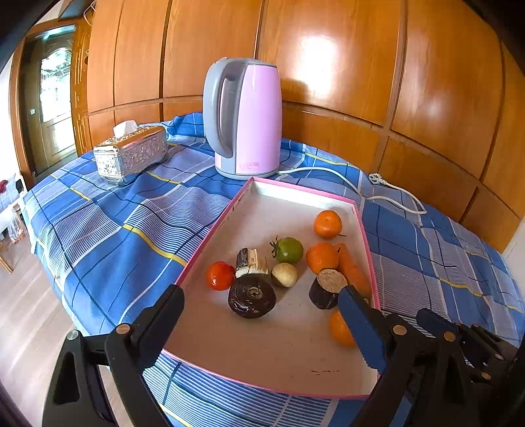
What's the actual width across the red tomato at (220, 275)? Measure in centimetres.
2.9 centimetres
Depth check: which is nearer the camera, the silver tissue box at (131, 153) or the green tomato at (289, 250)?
the green tomato
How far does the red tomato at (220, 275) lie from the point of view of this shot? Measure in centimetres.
18.6 centimetres
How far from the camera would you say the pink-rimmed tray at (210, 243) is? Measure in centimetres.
22.3 centimetres
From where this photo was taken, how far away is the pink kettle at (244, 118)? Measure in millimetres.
319 millimetres
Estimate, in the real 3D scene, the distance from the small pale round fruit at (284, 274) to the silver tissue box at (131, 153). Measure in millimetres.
403 millimetres
